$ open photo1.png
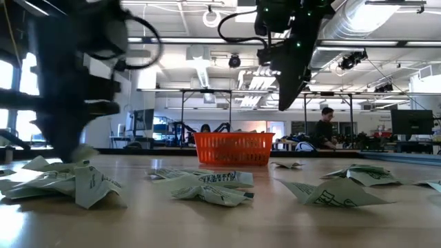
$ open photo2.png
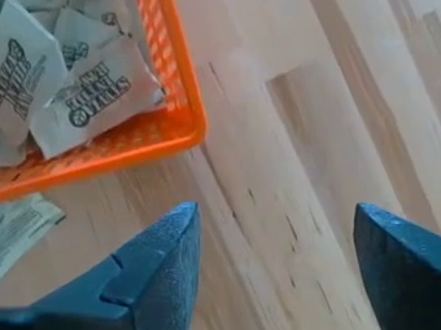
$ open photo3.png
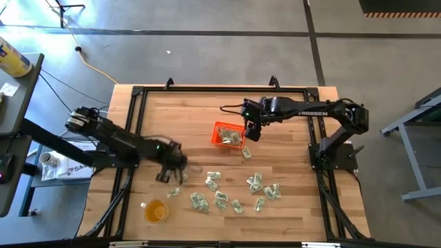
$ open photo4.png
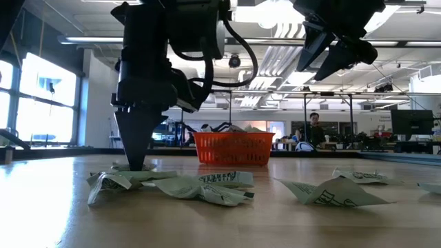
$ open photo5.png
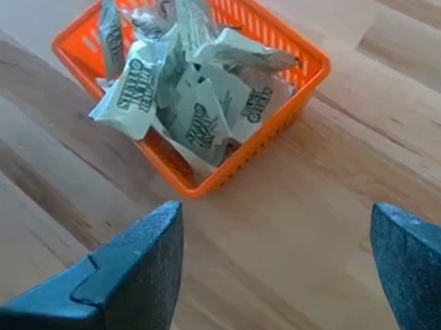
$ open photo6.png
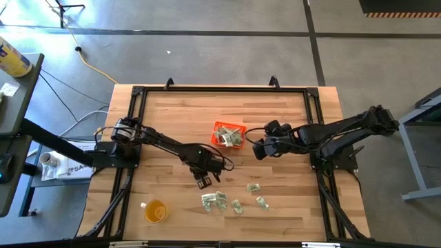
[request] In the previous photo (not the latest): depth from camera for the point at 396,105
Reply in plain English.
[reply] The depth is 27.5 cm.
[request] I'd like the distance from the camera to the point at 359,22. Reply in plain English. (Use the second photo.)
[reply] Looks like 22.9 cm.
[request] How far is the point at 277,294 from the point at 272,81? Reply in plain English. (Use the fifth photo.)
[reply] ~13.7 cm
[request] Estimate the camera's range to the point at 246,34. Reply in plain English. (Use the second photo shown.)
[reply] I'd say 22.0 cm.
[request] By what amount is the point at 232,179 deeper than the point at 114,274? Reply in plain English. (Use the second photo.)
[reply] My estimate is 15.5 cm.
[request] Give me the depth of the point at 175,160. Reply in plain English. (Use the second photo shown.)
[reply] The point at 175,160 sits about 22.0 cm away.
